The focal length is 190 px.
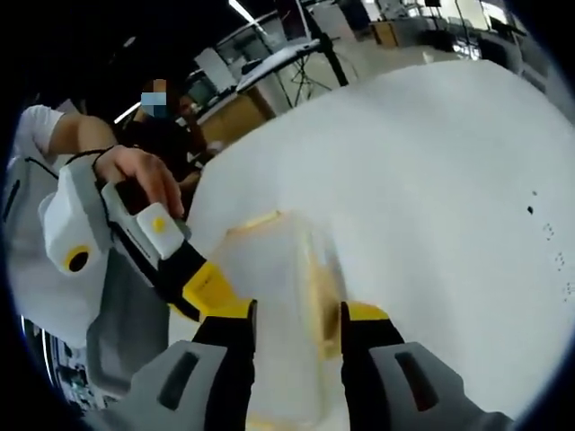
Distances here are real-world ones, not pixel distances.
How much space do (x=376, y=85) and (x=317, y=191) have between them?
1.150 feet

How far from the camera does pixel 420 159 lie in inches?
7.93

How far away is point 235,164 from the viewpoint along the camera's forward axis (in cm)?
43.6

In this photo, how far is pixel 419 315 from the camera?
124mm

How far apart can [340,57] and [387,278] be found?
2756 mm

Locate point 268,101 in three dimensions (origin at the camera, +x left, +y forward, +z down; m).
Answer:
(0.297, 1.837, -1.304)

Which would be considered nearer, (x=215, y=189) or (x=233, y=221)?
(x=233, y=221)

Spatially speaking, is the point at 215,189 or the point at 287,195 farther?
the point at 215,189

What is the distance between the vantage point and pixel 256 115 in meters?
1.598

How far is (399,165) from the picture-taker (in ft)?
0.702

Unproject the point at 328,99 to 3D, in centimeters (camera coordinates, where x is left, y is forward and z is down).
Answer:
(-8.5, 41.2, -30.3)

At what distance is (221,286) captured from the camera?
0.114 m

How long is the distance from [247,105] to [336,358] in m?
1.873

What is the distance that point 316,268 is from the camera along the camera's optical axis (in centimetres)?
19.7

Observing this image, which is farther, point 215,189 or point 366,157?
point 215,189

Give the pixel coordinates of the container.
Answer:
(287, 306)

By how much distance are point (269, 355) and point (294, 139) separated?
0.367 metres

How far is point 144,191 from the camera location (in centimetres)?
10.4
